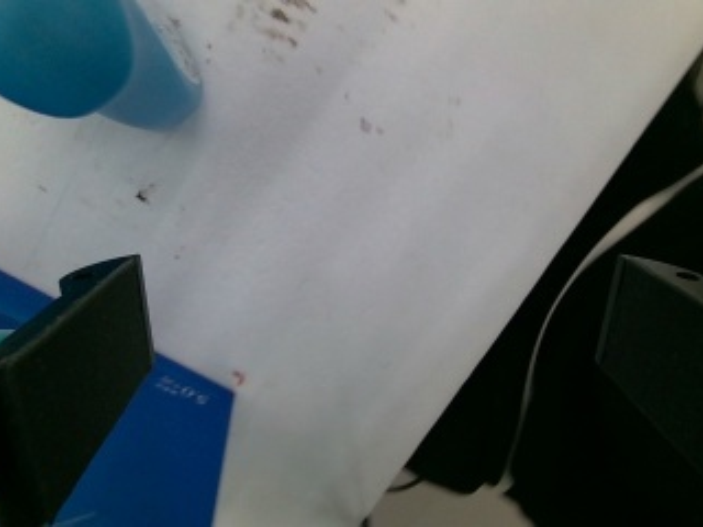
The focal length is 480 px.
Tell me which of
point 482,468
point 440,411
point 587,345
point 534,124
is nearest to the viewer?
point 534,124

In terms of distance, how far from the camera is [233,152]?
0.291 m

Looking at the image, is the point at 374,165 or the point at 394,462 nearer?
the point at 374,165

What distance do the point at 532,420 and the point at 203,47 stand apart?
0.392 metres

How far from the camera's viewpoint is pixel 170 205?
29.3 centimetres

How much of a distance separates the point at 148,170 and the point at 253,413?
0.180 m

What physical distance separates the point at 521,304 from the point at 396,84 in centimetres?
20.1

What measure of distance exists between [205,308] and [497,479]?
0.313 m

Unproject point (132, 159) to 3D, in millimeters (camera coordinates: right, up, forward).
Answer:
(-133, 63, 283)

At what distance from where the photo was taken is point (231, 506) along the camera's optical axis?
354 mm

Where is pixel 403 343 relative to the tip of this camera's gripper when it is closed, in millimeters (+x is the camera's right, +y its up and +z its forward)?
(31, -50, 228)

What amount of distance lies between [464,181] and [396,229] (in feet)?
0.180

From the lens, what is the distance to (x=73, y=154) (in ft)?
0.907

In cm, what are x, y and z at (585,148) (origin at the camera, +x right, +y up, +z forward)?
(15.6, 7.7, 32.4)

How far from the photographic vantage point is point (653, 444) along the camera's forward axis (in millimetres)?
408

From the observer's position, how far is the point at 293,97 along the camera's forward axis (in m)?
0.289

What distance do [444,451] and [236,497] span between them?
184 millimetres

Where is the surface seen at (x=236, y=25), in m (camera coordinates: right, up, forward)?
(-0.067, 0.138, 0.273)

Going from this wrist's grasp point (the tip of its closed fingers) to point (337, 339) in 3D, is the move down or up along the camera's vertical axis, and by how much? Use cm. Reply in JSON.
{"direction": "down", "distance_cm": 4.5}

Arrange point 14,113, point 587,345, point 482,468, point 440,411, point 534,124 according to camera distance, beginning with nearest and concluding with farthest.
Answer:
point 14,113
point 534,124
point 440,411
point 587,345
point 482,468

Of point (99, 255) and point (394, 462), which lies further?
point (394, 462)

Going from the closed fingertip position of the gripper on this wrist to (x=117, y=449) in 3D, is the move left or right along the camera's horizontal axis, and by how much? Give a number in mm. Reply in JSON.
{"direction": "left", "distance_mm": 114}

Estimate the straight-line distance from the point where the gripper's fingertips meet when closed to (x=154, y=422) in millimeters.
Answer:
192

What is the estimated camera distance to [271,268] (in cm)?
31.3

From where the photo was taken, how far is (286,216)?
0.306 meters

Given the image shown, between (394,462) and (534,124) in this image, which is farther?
(394,462)

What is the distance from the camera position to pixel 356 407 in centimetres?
34.9
